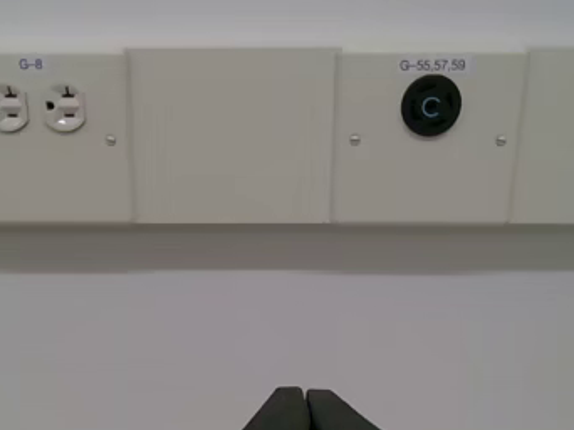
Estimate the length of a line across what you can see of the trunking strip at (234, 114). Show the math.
Real span ≈ 11.1 cm
Edges: (234, 49), (234, 222)
Span in pixels = 222 − 49 = 173 px
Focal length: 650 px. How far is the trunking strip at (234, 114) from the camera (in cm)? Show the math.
Depth = focal length × real span / span in pixels = 650 × 11.1 / 173 = 41.7 cm
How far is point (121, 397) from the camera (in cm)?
54.6
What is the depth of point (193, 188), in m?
0.44
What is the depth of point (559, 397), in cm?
55.6
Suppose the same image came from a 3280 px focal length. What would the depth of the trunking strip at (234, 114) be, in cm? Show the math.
Depth = focal length × real span / span in pixels = 3280 × 11.1 / 173 = 210.5 cm
